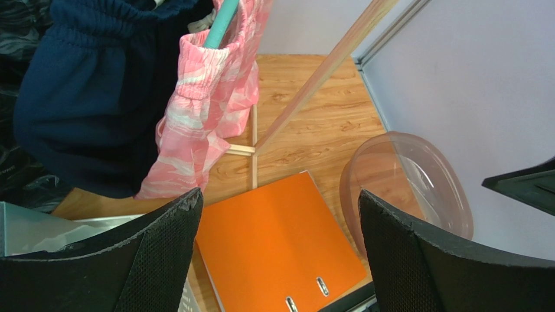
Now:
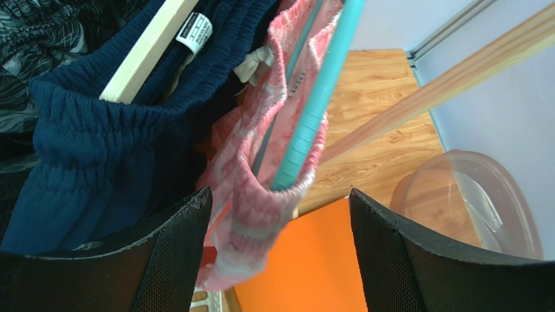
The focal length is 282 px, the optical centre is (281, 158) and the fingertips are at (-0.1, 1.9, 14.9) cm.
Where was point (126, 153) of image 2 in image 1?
[107, 36]
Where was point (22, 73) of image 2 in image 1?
[30, 3]
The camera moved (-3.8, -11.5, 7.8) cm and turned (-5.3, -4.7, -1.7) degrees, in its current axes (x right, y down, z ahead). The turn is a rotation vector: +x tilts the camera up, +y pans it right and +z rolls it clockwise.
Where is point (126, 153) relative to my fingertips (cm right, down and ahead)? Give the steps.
In image 1: (107, 36)
Lens distortion: small
Without the rotation = (107, 36) rotated by (5.3, 4.7, 1.7) degrees = (134, 5)
Disparity in y = 5 - 153 = -148 px
Pixels from centre = 5 - 158 = -153 px
Depth = (focal length · move down - pixels from centre · move ahead) / disparity = (282 · (-11.5) - (-153) · 7.8) / (-148) = (-3243 - (-1193.4)) / (-148) = -2049.6 / (-148) = 13.8 cm
Right of the camera = (x - centre x) · depth / focal length = (126 - 281) · 13.8 / 282 = -7.6 cm
Down from the camera = (y - centre y) · depth / focal length = (153 - 158) · 13.8 / 282 = -0.2 cm
From the fingertips = (right, down, depth) - fingertips = (-7.6, -0.2, 13.8) - (-0.1, 1.9, 14.9) = (-7.5, -2.1, -1.1) cm
Between the fingers? no
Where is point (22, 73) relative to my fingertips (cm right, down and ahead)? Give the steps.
In image 1: (30, 3)
Lens distortion: small
Without the rotation = (30, 3) rotated by (5.3, 4.7, 1.7) degrees = (61, -28)
Disparity in y = -28 - 73 = -101 px
Pixels from centre = -28 - 158 = -186 px
Depth = (focal length · move down - pixels from centre · move ahead) / disparity = (282 · (-11.5) - (-186) · 7.8) / (-101) = (-3243 - (-1450.8)) / (-101) = -1792.2 / (-101) = 17.7 cm
Right of the camera ≈ -16.4 cm
Down from the camera ≈ -5.4 cm
From the fingertips = (right, down, depth) - fingertips = (-16.4, -5.4, 17.7) - (-0.1, 1.9, 14.9) = (-16.3, -7.3, 2.8) cm
Between the fingers? no
